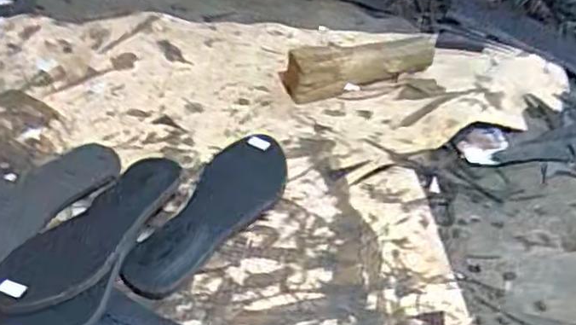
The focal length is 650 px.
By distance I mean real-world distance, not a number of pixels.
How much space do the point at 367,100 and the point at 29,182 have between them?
43.6 cm

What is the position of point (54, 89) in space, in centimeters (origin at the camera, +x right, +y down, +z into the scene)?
(-29.9, -9.3, 83.3)

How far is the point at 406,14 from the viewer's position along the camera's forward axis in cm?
105.7

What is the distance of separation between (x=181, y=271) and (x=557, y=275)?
0.395 m

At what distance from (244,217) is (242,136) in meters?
0.131

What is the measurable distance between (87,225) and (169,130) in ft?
0.615

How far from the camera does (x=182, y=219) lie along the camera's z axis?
0.698 meters

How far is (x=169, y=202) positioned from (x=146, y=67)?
0.251m

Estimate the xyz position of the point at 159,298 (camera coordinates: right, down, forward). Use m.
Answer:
(-0.123, 0.130, 0.621)

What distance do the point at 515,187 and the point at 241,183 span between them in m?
0.331

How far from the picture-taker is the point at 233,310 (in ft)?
2.042

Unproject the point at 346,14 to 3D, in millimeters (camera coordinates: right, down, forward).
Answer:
(93, -237, 1032)

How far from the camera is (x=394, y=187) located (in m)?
0.751

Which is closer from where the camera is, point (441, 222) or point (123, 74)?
point (441, 222)

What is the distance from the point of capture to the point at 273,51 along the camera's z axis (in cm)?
93.3

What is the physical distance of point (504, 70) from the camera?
0.950 m

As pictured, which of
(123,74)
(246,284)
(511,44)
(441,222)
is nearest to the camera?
(246,284)

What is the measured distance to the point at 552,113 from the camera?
2.945 ft

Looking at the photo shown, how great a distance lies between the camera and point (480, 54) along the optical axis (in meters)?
0.980

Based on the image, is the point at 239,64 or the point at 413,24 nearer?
the point at 239,64

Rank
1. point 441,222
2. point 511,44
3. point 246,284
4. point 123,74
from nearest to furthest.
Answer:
1. point 246,284
2. point 441,222
3. point 123,74
4. point 511,44

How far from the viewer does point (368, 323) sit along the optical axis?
24.44 inches

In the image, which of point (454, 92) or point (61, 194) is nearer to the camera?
point (61, 194)
